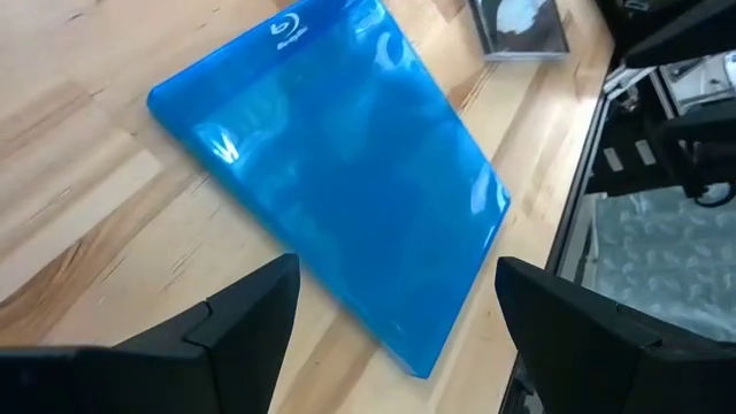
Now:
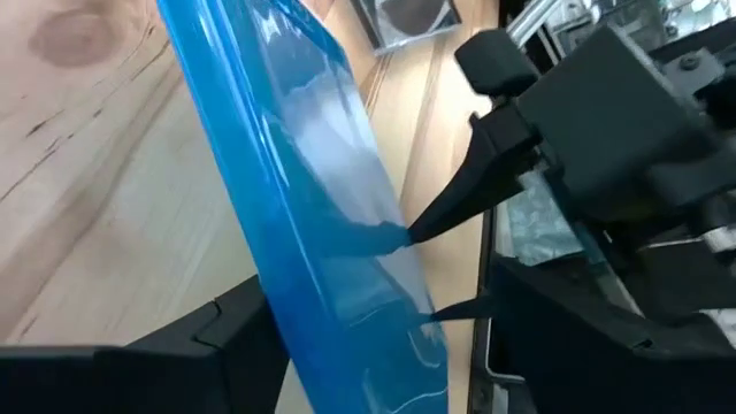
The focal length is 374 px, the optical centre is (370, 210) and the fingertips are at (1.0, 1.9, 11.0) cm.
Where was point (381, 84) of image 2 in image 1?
[482, 87]
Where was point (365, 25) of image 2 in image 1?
[480, 35]
